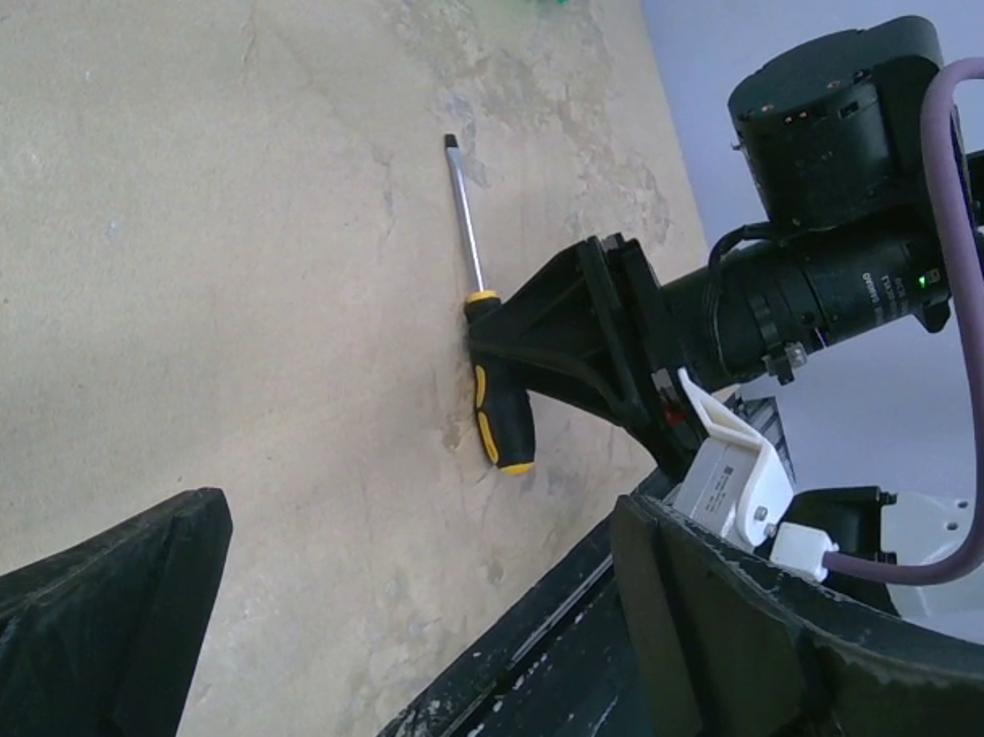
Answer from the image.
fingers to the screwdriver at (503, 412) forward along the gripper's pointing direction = 6.4 inches.
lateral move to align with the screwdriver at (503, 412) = Right by 1.3 inches.
